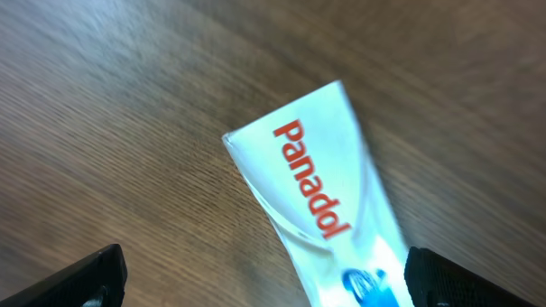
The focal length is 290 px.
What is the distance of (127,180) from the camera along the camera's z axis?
5.76 inches

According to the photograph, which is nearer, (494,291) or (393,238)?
(494,291)

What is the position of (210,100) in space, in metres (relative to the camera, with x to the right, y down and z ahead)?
(-0.030, -0.025, 0.141)

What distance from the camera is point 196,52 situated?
13.8cm

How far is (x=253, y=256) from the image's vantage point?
0.151 meters

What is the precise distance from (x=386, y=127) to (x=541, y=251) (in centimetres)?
10.5

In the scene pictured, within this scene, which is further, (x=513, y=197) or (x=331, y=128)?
(x=513, y=197)

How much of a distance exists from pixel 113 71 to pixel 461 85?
16.7 centimetres

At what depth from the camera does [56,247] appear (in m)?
0.152

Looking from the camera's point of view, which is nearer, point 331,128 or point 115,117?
point 331,128

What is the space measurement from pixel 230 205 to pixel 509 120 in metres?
0.143

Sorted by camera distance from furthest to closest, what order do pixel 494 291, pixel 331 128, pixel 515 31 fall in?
1. pixel 515 31
2. pixel 331 128
3. pixel 494 291

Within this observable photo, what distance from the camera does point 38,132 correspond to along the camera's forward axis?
0.471ft

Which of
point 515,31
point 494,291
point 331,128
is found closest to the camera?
point 494,291

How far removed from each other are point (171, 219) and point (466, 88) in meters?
0.159

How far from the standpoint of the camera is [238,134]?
11.6cm

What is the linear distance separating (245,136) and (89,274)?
67 mm

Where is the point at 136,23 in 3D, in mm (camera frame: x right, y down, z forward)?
(-64, -61, 136)

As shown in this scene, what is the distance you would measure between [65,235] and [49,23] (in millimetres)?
104

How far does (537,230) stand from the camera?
0.148 m

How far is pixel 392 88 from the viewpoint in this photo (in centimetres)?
13.9

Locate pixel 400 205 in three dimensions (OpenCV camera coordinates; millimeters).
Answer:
(64, 26, 147)

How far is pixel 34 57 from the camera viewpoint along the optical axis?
0.455 feet
